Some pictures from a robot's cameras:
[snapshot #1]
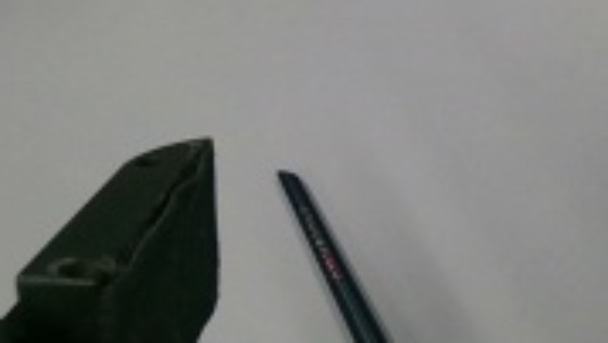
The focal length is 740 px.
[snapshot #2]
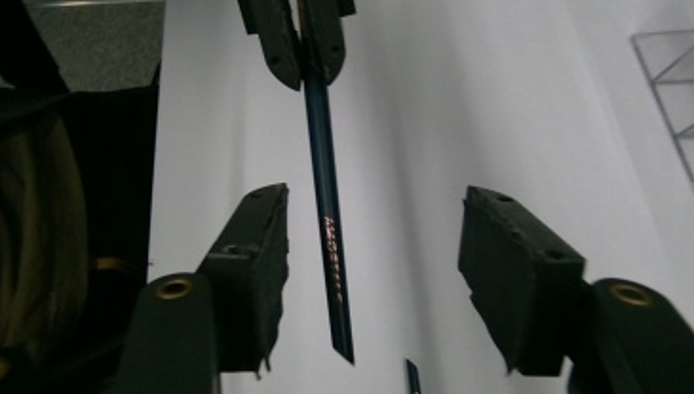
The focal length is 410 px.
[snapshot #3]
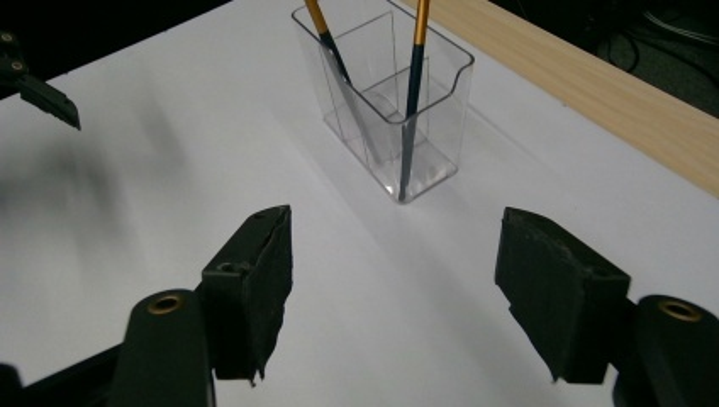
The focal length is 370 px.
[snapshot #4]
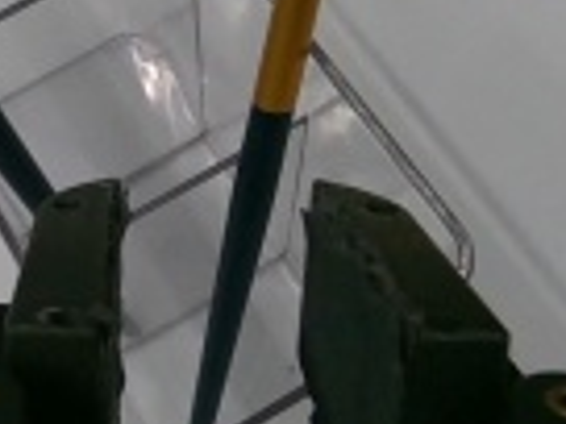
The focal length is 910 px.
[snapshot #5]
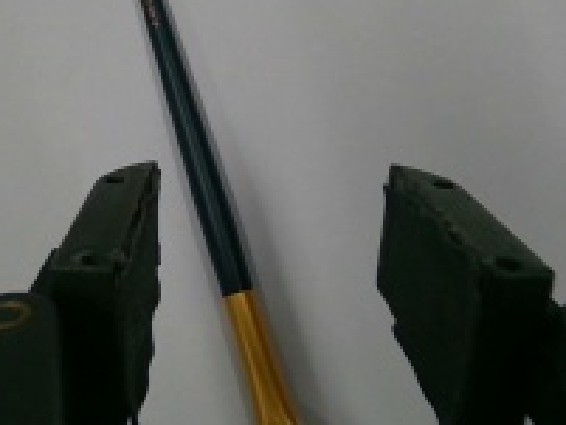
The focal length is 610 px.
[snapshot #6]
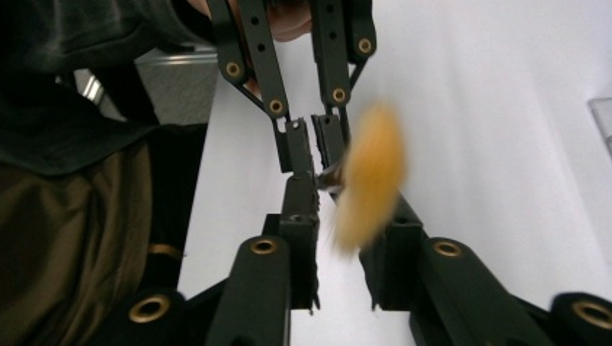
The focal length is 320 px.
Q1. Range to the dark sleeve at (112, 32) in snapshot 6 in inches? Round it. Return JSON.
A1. {"estimate_in": 10}

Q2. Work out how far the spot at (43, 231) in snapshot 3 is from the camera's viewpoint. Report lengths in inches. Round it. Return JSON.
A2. {"estimate_in": 13}

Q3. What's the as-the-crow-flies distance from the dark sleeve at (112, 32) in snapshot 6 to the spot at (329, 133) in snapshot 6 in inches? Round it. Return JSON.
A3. {"estimate_in": 9}

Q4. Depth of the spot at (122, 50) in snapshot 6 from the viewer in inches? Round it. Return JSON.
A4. {"estimate_in": 11}

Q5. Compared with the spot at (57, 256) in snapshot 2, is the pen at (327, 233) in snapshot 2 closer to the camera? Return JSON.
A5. {"estimate": true}

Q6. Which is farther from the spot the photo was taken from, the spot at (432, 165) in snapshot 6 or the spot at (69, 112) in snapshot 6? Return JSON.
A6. {"estimate": "spot at (69, 112) in snapshot 6"}

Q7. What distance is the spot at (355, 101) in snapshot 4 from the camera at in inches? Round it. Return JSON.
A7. {"estimate_in": 6}

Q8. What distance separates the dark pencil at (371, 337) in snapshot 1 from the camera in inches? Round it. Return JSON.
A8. {"estimate_in": 7}

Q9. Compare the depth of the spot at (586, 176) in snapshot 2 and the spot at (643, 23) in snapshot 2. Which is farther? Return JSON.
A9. {"estimate": "spot at (643, 23) in snapshot 2"}

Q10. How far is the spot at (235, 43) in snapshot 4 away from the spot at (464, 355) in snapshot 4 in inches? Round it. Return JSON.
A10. {"estimate_in": 5}

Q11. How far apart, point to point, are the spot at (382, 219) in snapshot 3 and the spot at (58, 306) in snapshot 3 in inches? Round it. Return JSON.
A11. {"estimate_in": 10}

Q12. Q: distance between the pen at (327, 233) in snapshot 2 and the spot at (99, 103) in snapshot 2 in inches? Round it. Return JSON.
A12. {"estimate_in": 14}

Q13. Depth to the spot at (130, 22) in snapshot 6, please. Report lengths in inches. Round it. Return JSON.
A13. {"estimate_in": 10}

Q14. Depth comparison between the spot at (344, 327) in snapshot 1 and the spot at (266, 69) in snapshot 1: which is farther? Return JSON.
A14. {"estimate": "spot at (266, 69) in snapshot 1"}

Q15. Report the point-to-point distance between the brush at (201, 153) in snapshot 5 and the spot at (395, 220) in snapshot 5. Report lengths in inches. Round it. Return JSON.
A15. {"estimate_in": 3}

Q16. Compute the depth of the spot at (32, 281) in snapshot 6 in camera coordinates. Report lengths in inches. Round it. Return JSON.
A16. {"estimate_in": 11}

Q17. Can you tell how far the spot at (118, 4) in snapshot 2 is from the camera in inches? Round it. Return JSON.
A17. {"estimate_in": 40}

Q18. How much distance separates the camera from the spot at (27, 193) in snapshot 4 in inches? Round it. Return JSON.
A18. {"estimate_in": 7}

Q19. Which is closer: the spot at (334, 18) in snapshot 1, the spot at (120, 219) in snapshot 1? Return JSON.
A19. {"estimate": "spot at (120, 219) in snapshot 1"}

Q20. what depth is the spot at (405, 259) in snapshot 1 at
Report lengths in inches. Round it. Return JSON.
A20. {"estimate_in": 8}

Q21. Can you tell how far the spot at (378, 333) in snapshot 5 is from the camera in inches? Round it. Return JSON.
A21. {"estimate_in": 6}

